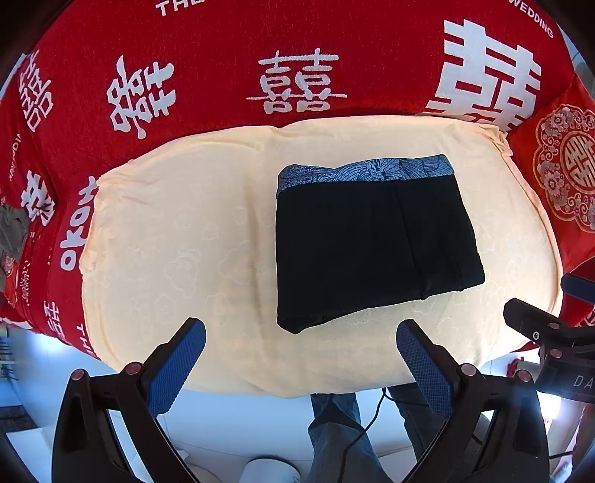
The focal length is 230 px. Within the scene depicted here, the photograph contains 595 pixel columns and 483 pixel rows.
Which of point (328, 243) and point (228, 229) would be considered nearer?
point (328, 243)

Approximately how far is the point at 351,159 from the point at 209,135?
1.003ft

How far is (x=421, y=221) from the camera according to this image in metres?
0.262

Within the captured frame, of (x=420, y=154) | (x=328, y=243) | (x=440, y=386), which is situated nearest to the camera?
(x=440, y=386)

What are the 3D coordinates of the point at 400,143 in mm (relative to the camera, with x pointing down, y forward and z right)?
(-214, 383, 198)

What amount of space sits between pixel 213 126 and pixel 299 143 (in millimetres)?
195

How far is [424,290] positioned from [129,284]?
483mm

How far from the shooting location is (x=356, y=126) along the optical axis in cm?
40.1

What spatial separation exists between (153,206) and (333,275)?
379 millimetres

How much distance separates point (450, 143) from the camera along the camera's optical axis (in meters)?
0.374

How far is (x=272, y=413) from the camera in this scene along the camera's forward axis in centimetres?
71.2

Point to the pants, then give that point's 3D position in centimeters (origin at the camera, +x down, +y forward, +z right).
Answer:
(375, 241), at (-1.3, 26.3, 9.1)

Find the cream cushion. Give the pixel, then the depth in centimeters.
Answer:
(178, 230), 37.3 centimeters

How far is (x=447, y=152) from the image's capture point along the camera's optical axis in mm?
369

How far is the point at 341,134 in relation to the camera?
0.404 metres

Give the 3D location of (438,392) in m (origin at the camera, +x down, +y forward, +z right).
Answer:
(0.054, 0.064, 0.053)

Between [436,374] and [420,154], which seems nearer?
[436,374]

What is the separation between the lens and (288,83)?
1.124 feet

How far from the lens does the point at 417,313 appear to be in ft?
0.970
